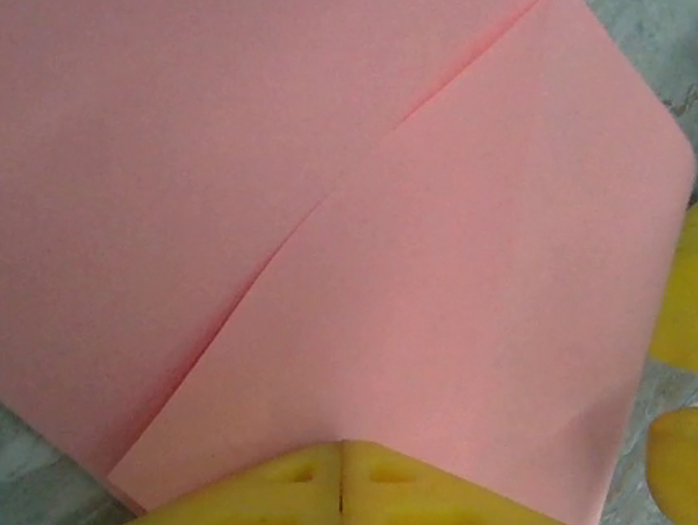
point column 480, row 23 z-depth: 96 millimetres
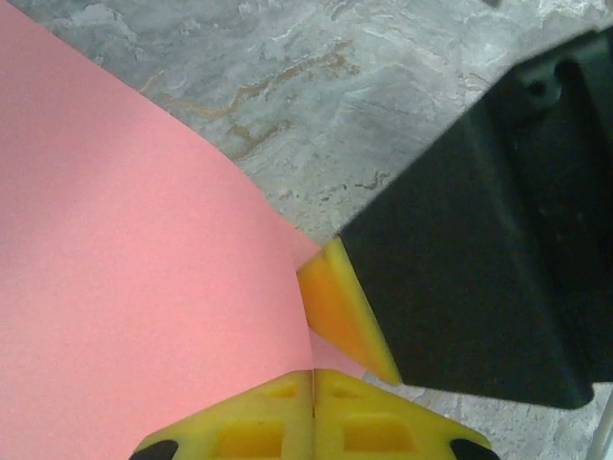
point column 9, row 363 z-depth: 114 millimetres
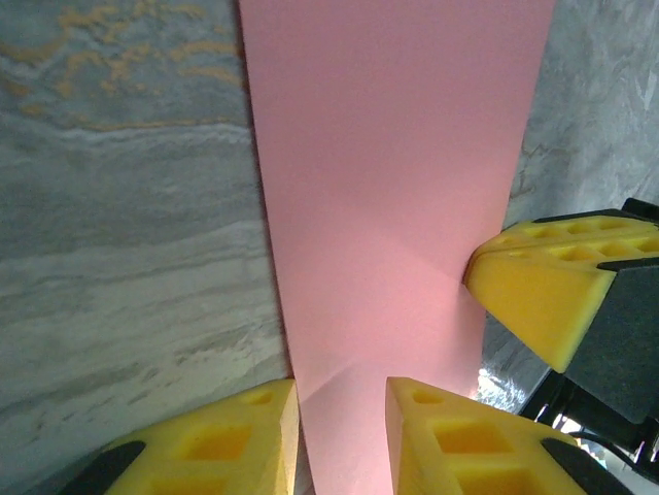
point column 435, row 51 z-depth: 90 millimetres
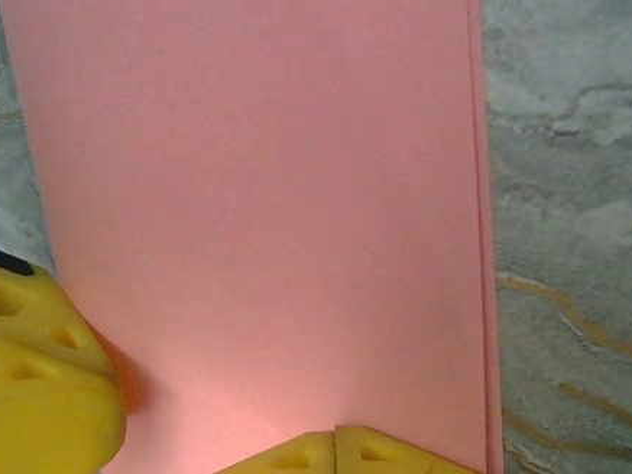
point column 122, row 276 z-depth: 133 millimetres
